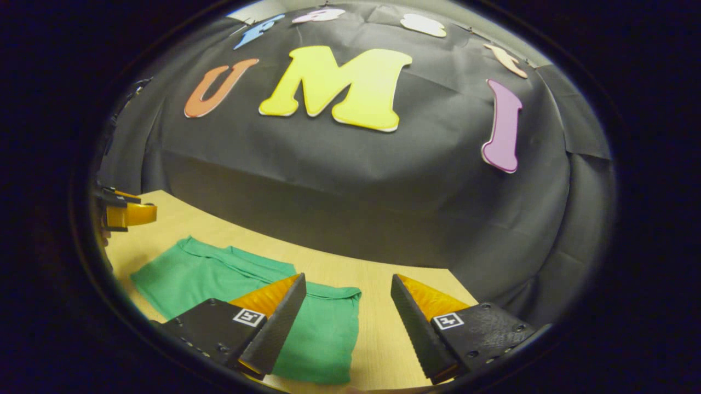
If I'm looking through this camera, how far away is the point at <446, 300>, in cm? 8.7
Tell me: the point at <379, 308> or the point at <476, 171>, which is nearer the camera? point at <379, 308>
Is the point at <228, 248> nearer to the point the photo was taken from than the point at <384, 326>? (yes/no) No
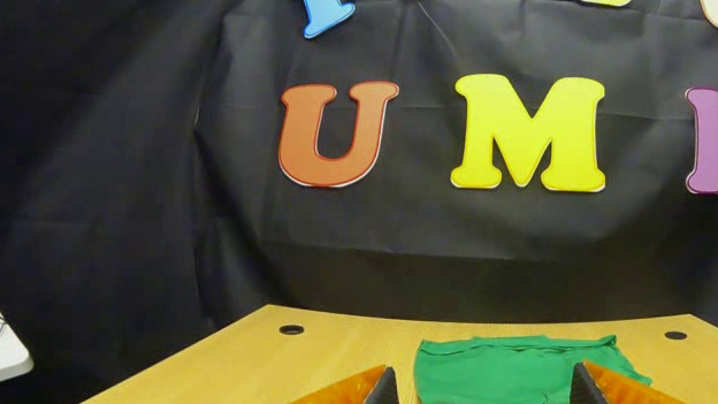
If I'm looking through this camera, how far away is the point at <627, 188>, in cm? 61.5
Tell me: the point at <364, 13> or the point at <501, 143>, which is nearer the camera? point at <501, 143>
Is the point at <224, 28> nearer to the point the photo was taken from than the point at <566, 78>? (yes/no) No
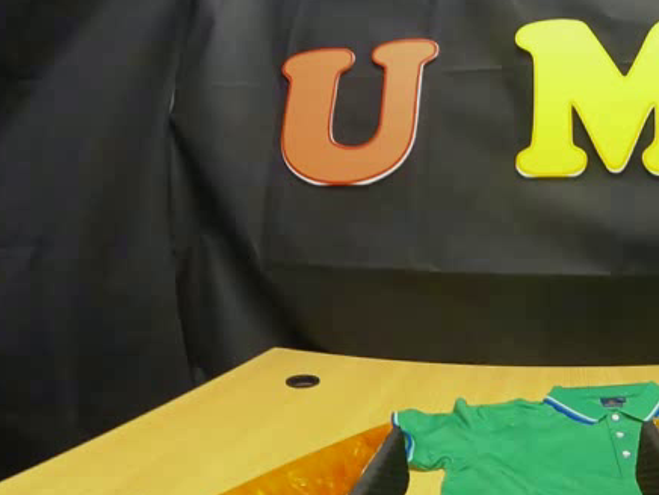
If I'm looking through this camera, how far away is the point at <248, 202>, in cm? 90.1
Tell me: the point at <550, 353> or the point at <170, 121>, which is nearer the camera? point at <550, 353>
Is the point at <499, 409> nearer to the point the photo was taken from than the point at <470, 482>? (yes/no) No
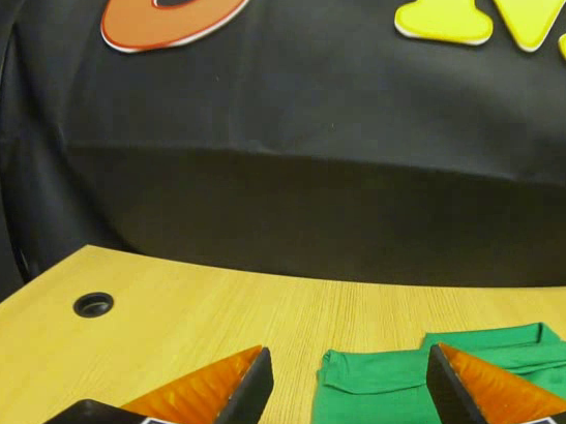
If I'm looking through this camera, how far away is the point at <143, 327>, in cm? 30.2
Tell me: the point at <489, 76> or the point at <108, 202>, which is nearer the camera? point at <489, 76>
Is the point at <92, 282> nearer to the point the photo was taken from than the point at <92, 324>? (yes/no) No
